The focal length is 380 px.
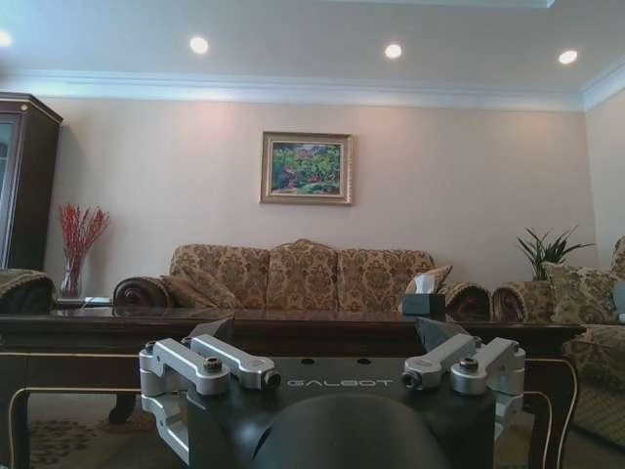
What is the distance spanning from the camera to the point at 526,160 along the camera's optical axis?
11.063 ft

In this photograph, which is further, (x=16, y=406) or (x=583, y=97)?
(x=583, y=97)

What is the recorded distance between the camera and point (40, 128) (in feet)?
9.941

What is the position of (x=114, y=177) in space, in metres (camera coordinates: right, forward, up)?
(-1.650, 3.243, 0.509)

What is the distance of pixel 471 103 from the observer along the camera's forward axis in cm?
344.7

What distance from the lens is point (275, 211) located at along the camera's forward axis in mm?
3240

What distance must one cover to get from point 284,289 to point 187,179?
130.6 centimetres

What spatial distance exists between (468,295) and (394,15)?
6.390 ft

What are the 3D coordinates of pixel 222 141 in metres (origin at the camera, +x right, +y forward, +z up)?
(-0.747, 3.324, 0.834)

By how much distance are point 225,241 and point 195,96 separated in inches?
52.88

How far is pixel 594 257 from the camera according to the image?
3.234m

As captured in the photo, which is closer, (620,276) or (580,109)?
(620,276)

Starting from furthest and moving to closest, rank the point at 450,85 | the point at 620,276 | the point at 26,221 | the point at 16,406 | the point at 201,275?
the point at 450,85 → the point at 26,221 → the point at 201,275 → the point at 620,276 → the point at 16,406

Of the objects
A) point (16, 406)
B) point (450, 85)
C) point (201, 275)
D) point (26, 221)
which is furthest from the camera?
point (450, 85)

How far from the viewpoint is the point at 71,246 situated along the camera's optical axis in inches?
116.25

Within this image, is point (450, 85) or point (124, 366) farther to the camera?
point (450, 85)

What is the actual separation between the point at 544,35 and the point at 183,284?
3115mm

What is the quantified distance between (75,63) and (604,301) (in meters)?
4.089

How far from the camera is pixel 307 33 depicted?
282.1cm

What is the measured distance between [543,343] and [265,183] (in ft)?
8.331

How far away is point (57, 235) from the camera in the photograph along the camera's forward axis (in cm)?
315.0

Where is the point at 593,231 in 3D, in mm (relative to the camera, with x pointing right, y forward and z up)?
(2477, 3278, 50)

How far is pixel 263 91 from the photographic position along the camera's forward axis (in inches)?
133.78
